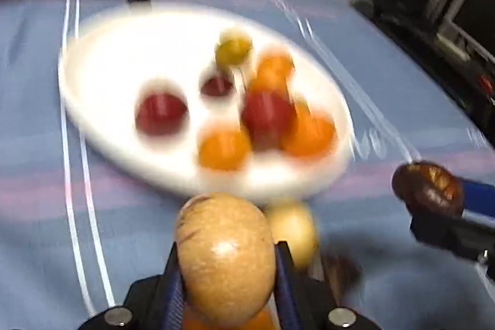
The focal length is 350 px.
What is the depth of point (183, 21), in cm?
36.0
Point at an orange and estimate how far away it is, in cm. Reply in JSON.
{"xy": [223, 148], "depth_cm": 22.4}
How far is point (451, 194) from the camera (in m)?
0.148
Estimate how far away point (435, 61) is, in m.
1.018
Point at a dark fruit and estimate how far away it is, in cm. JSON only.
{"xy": [163, 112], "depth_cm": 23.1}
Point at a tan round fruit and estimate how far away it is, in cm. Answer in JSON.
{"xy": [226, 256], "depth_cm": 10.4}
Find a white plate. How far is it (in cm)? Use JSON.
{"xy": [125, 50], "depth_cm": 31.4}
